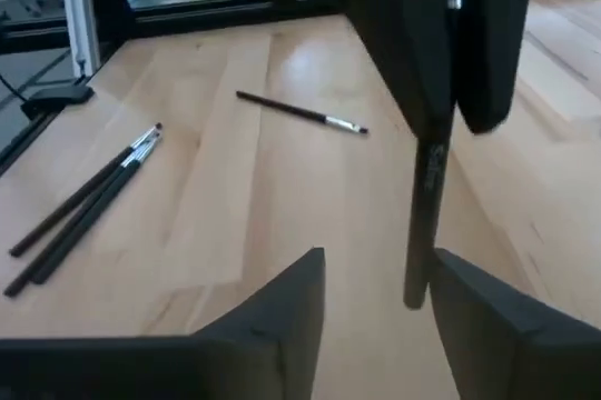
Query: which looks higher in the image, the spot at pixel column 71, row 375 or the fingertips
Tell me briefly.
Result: In the image, the fingertips appear higher than the spot at pixel column 71, row 375.
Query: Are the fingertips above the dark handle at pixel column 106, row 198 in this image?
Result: No.
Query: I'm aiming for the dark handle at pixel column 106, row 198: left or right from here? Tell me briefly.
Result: Left, that's it.
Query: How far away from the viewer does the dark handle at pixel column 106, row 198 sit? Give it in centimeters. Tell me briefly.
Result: Roughly 24.0 centimeters from the viewpoint.
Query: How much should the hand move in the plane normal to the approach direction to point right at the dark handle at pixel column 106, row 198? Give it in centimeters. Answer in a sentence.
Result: It's 17.2 centimeters left and 2.6 centimeters down.
